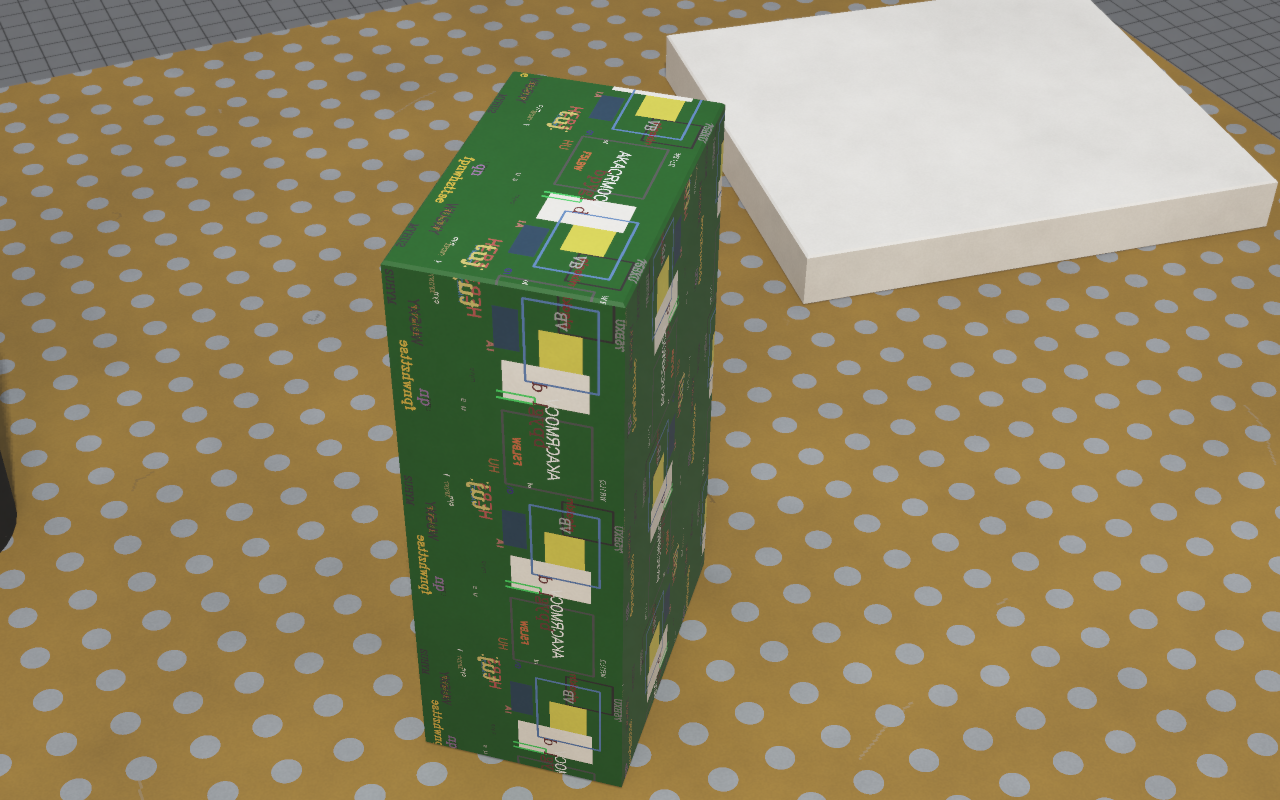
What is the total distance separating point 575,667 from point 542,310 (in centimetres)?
11.8

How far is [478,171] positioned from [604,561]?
10.3cm

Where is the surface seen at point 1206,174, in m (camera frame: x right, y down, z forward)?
(0.227, -0.090, 0.737)

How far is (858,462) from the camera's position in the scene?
0.633m

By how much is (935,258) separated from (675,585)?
0.220 meters

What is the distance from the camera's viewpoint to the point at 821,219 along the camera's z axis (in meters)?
0.709

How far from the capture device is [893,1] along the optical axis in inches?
35.37

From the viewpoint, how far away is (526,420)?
1.460 feet

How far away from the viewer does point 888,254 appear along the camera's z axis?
2.295ft

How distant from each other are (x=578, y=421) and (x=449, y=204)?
0.202 feet

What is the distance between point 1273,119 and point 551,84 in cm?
175.5

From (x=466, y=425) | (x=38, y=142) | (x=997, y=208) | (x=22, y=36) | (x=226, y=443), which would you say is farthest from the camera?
(x=22, y=36)

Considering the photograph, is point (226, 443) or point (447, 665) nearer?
point (447, 665)

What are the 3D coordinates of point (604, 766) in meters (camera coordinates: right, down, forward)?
(-0.010, 0.103, 0.518)

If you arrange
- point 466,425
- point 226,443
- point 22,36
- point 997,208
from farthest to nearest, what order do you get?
point 22,36, point 997,208, point 226,443, point 466,425

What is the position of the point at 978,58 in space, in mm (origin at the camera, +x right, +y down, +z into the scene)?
(149, -150, 809)

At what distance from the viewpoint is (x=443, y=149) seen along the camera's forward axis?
78.8 cm

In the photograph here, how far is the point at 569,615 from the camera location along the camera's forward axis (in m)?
0.484

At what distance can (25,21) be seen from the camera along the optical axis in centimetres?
221.3

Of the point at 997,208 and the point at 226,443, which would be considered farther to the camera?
the point at 997,208

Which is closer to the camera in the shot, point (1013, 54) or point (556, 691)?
point (556, 691)

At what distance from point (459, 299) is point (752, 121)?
361mm

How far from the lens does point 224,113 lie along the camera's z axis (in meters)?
0.809
